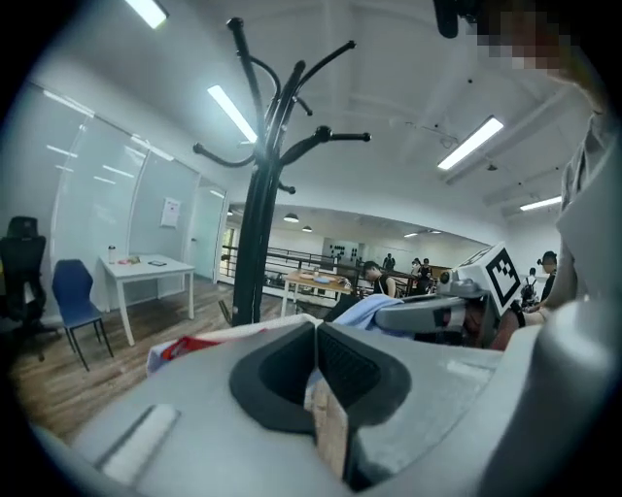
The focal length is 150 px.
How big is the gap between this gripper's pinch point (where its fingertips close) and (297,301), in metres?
2.82

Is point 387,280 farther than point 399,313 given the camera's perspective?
Yes

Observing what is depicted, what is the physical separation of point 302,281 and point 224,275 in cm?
259.2

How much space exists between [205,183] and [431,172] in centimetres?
494.2

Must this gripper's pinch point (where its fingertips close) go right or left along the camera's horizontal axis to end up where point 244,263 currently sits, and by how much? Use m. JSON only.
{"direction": "left", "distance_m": 0.117}

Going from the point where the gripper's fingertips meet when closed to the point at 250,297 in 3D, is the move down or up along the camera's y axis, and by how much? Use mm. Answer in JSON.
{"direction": "down", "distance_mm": 25}

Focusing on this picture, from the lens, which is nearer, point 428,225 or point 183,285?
point 183,285

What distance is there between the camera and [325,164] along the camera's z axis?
2.95 m

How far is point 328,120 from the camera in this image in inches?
84.10

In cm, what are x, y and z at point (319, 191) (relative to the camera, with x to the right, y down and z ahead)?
(14.2, -128.1, 302.1)

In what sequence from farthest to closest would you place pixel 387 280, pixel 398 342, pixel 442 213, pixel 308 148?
1. pixel 442 213
2. pixel 387 280
3. pixel 308 148
4. pixel 398 342

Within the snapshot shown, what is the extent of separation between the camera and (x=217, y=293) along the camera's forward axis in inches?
101.58

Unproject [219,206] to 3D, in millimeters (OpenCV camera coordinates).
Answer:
(-2180, -1046, 3001)

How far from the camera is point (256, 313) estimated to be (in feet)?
0.79

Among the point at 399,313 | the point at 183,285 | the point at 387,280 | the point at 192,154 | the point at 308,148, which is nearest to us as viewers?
the point at 399,313

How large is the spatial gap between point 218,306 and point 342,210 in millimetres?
2969

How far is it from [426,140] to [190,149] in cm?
421.4

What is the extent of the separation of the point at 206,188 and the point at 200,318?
2.49m

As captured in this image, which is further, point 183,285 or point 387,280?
point 183,285

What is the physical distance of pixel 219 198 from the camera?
2.94 meters

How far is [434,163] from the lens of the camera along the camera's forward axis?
228.8 cm

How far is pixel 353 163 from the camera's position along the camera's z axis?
2894mm

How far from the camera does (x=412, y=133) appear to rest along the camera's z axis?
1.87m

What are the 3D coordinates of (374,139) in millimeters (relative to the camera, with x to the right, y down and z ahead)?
(1193, -2159, 2293)

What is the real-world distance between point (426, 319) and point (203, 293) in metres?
3.28

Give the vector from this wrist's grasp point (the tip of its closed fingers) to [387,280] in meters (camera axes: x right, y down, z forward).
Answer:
(0.896, 0.301, 1.536)

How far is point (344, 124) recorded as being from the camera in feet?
7.08
